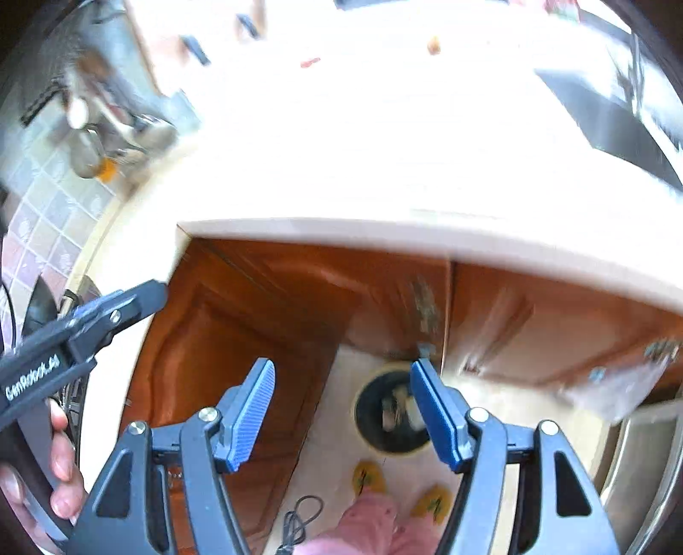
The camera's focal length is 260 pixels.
Can you tell how far the spot at pixel x=373, y=274 is from the camera?
Options: 189.8 centimetres | 51.9 centimetres | 99.2 centimetres | 27.1 centimetres
=> 27.1 centimetres
What's the distance to the spot at pixel x=150, y=171 from the camera position?
Options: 50.3 centimetres | 28.2 centimetres
=> 50.3 centimetres
The spot at pixel x=518, y=433 closer than 3 centimetres to the lens?
Options: No | Yes
=> No
Compare the depth of the spot at pixel x=284, y=328 and the spot at pixel x=221, y=206. Which is farther?
Options: the spot at pixel x=284, y=328 | the spot at pixel x=221, y=206
=> the spot at pixel x=284, y=328
Estimate the camera's range to the spot at pixel x=407, y=127.
Options: 71.5 centimetres | 137.7 centimetres | 19.3 centimetres | 37.1 centimetres
=> 19.3 centimetres
